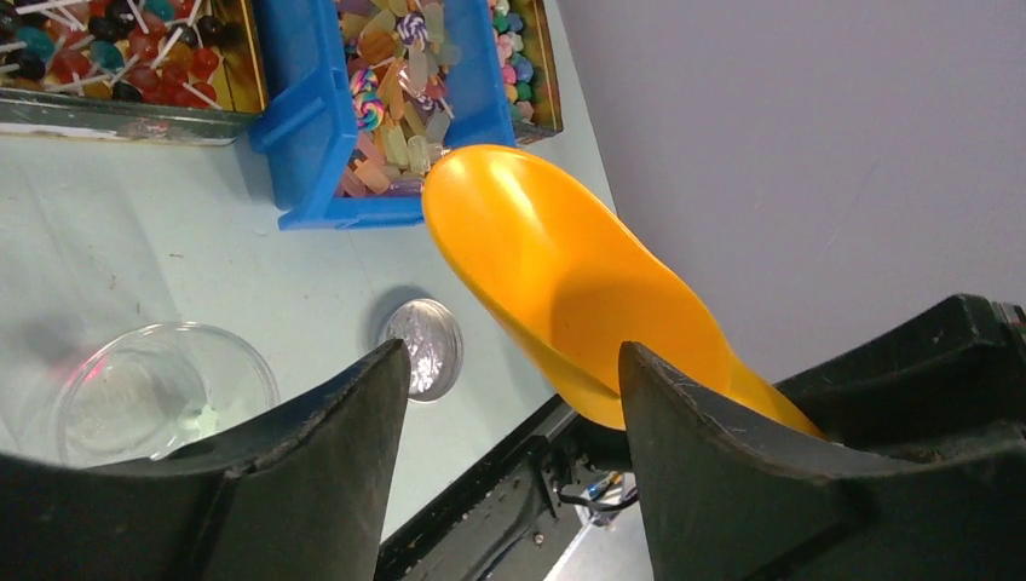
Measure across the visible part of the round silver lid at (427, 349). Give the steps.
Real span ≈ 8.5 cm
Edge pixels: (404, 304), (448, 390)
Span in the image = √((448 - 404)² + (390 - 304)²) = 97 px
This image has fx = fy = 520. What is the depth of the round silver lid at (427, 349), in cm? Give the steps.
Distance from the camera = focal length · real span / span in the image = 520 · 8.5 / 97 = 45.6 cm
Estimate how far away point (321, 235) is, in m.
0.388
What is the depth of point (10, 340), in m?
0.253
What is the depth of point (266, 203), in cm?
35.9
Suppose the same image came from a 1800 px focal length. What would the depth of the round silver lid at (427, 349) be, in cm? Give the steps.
Distance from the camera = focal length · real span / span in the image = 1800 · 8.5 / 97 = 157.7 cm
